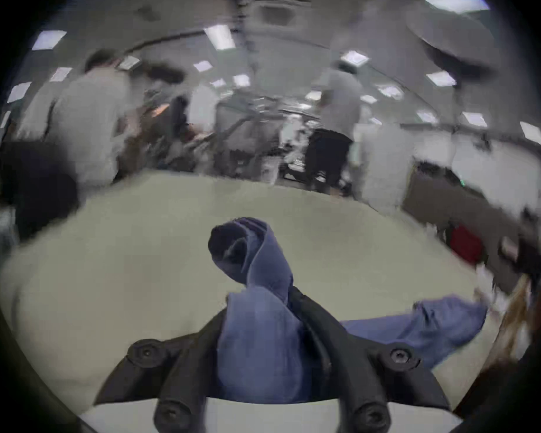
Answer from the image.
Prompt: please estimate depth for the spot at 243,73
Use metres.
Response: 5.336 metres

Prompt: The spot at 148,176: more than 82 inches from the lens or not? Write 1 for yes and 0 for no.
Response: 0

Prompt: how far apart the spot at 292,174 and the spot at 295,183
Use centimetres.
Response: 23.8 centimetres

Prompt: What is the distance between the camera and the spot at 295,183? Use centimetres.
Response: 359.5 centimetres

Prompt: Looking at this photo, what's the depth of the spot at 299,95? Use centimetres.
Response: 602.0 centimetres

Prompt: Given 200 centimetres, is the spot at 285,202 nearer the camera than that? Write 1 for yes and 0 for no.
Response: 1

